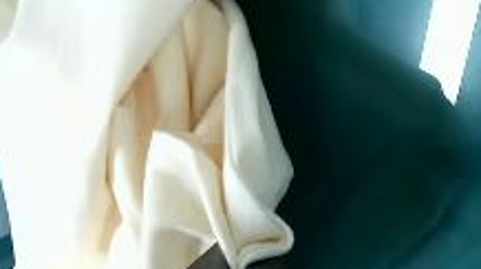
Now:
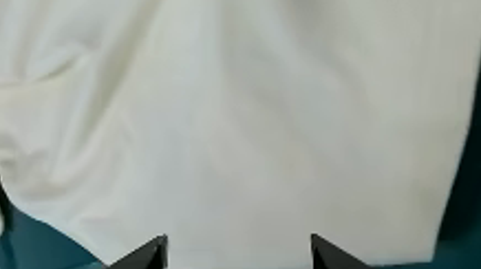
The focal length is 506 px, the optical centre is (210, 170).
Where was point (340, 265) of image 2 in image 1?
on the gripper
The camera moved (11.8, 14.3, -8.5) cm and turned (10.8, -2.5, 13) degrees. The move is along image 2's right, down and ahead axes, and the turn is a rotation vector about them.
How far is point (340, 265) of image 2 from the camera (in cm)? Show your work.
Match in image 1: it moves with the camera, so can't triangulate
Estimated depth ≈ 14.0 cm
